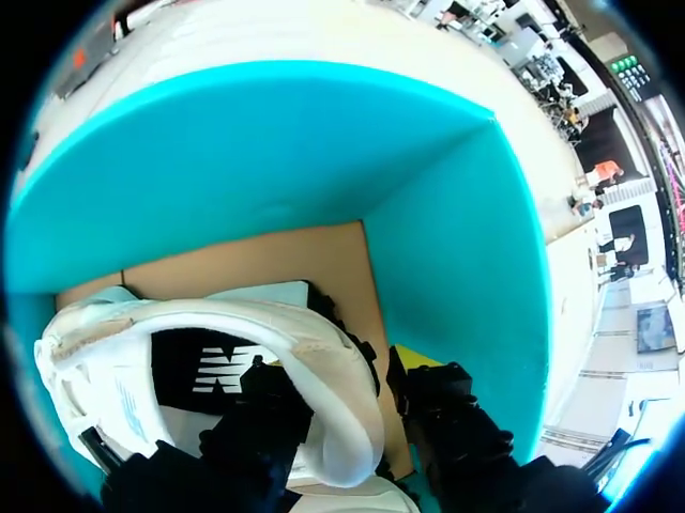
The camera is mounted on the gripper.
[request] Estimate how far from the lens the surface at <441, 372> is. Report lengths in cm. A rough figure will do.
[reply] About 8 cm
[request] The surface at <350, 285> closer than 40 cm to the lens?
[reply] Yes
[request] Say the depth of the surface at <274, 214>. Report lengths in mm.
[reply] About 120 mm
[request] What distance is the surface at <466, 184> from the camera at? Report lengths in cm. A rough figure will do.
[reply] About 8 cm
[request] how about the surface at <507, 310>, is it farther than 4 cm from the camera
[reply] Yes
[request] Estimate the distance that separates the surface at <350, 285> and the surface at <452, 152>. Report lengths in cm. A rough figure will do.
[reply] About 12 cm
